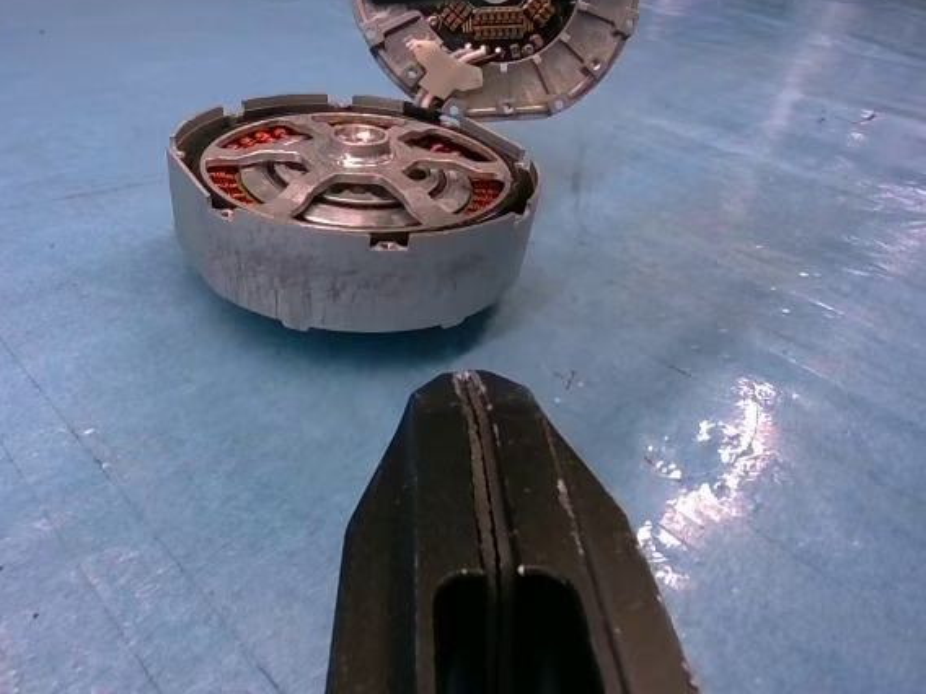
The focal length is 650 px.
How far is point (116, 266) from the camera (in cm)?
17.2
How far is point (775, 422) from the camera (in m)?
0.147
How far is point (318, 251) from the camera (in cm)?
13.3
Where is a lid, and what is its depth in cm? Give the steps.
Location: (511, 54)
Opposite edges: (364, 34), (636, 21)
Apparent size = √((636 - 364)² + (34 - 21)²) = 272 px
Actual size ≈ 8.1 cm
Depth = focal length · actual size / apparent size = 650 · 8.1 / 272 = 19.4 cm
